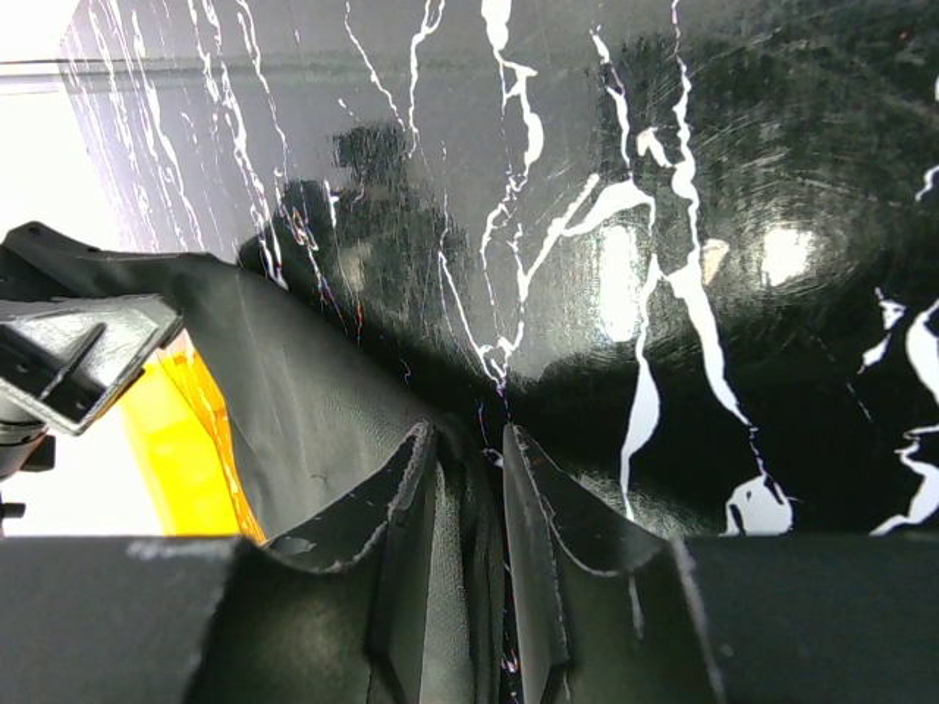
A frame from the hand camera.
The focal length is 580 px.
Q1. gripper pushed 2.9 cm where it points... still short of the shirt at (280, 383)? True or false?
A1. true

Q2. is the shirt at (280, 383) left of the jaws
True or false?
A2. true

